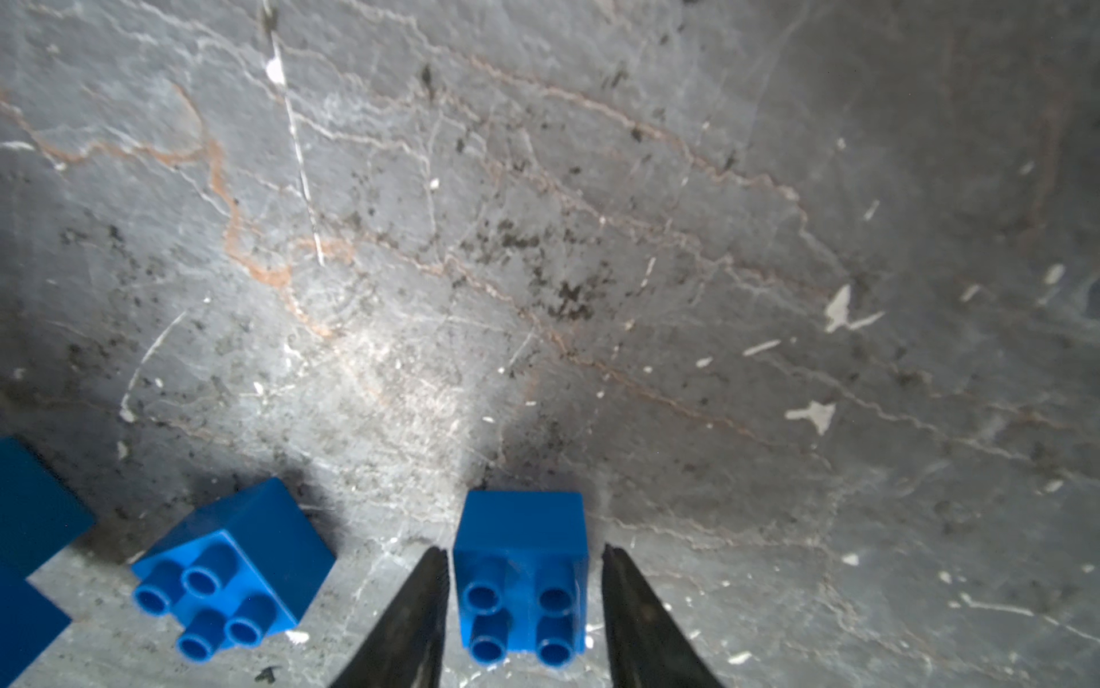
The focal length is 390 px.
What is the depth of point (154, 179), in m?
0.085
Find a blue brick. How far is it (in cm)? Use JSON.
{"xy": [521, 540], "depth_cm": 8.9}
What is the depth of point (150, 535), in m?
0.118
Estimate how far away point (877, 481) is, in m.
0.099
